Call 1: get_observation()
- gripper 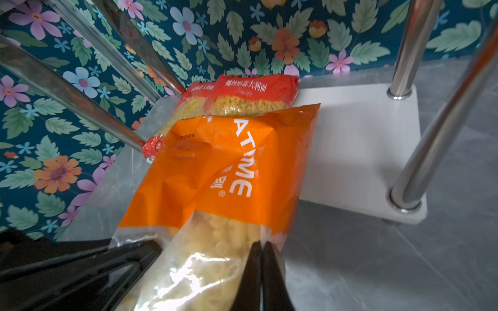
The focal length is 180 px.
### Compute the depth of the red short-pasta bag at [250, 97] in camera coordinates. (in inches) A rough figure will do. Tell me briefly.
I'd say 12 inches.

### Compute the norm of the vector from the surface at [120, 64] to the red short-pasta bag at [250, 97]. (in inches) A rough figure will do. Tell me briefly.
It comes to 25 inches.

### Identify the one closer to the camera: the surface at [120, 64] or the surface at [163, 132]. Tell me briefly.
The surface at [163, 132] is nearer.

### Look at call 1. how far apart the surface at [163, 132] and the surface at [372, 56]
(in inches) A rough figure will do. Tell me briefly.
That's roughly 19 inches.

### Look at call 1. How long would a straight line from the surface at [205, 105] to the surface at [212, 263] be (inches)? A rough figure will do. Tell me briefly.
Somewhere around 11 inches.

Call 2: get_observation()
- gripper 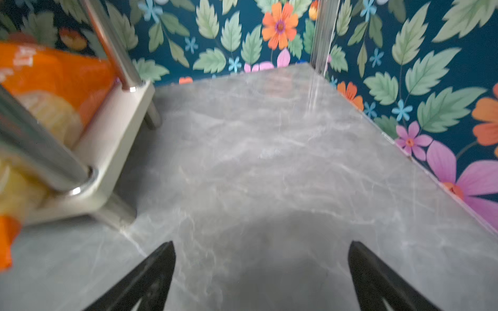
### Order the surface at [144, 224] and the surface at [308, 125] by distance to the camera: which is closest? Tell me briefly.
The surface at [144, 224] is nearer.

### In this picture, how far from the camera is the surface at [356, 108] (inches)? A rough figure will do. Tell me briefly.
11 inches or so.

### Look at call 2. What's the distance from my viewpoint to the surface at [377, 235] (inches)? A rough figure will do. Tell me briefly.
Depth: 6 inches.

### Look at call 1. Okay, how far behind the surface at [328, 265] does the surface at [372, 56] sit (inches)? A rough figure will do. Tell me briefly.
The surface at [372, 56] is farther by 5 inches.

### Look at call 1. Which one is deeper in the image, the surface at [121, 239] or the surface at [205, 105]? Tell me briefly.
The surface at [205, 105] sits farther back.

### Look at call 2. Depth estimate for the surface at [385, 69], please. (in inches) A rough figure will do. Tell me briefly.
Its depth is about 11 inches.

